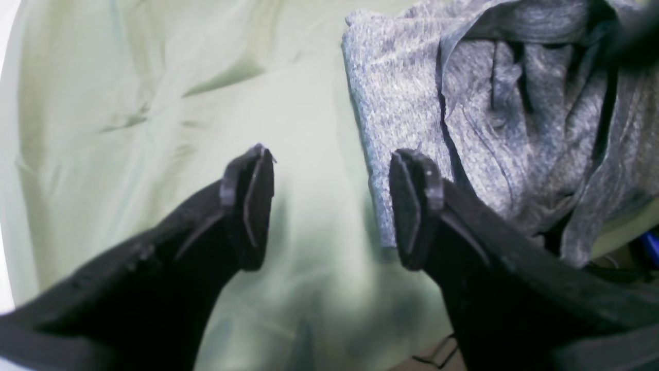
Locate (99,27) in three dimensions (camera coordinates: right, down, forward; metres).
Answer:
(-0.216, -0.148, 0.252)

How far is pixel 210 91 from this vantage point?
0.765 feet

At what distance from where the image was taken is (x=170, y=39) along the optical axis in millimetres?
245

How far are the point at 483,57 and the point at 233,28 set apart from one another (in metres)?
0.208

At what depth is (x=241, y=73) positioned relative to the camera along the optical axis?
0.235m

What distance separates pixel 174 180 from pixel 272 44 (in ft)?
0.456

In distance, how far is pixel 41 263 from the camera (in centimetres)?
21.3

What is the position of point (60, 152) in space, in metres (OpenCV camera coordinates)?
(-0.230, -0.031, 0.230)

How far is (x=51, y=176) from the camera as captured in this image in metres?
0.226

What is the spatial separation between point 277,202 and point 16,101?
0.839 feet

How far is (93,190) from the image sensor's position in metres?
0.222

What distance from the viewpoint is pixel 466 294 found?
7.2cm

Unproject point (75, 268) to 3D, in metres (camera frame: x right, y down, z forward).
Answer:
(-0.198, 0.061, 0.210)

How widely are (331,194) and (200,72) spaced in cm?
15.4

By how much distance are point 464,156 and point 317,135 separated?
4.31 inches

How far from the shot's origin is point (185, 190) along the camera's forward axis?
0.715 feet

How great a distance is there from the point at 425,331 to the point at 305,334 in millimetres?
81

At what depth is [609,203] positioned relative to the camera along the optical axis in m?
0.188
